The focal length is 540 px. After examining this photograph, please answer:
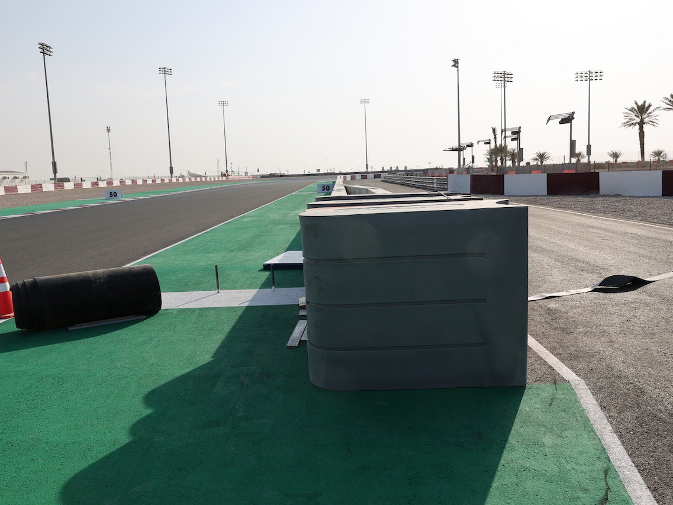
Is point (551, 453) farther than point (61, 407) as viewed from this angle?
No

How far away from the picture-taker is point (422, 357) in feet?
13.1

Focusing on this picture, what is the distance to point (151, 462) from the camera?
10.3ft

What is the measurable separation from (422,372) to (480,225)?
1165 mm

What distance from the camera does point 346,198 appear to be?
790cm

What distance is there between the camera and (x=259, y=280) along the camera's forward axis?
8.33 meters

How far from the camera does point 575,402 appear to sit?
377cm

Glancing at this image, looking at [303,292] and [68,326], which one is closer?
[68,326]

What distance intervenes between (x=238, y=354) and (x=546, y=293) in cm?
436

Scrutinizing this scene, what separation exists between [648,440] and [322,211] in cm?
264

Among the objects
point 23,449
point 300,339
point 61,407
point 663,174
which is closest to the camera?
point 23,449

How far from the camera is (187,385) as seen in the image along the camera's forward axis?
427cm

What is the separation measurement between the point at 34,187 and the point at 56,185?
4.49m

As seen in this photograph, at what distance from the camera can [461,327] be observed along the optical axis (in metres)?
3.95

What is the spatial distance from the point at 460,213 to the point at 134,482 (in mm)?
2663

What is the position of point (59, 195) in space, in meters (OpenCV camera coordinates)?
(-18.83, -3.86, 36.58)

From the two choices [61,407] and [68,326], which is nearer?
[61,407]

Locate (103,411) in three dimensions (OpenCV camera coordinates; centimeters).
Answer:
(-167, 114, 386)

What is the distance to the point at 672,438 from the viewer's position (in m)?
3.25

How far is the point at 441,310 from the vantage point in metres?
3.93

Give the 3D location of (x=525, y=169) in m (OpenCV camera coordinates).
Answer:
(23.98, -10.49, 68.00)

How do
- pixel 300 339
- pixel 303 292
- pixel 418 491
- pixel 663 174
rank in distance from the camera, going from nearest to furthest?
pixel 418 491
pixel 300 339
pixel 303 292
pixel 663 174

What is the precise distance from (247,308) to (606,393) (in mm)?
4105
